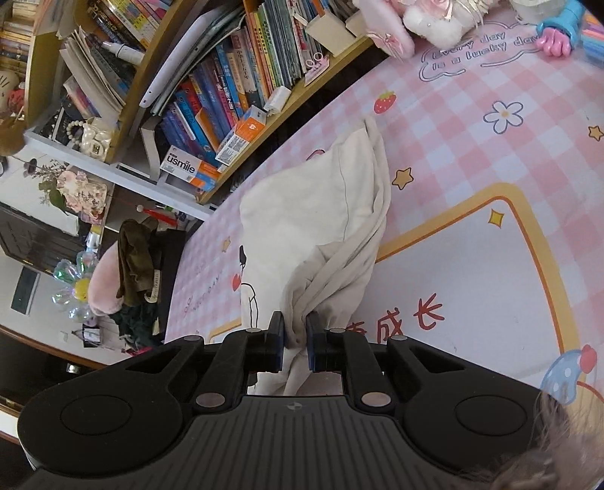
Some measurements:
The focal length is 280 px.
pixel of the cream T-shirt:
(302, 210)
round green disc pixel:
round green disc not visible
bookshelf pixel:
(234, 94)
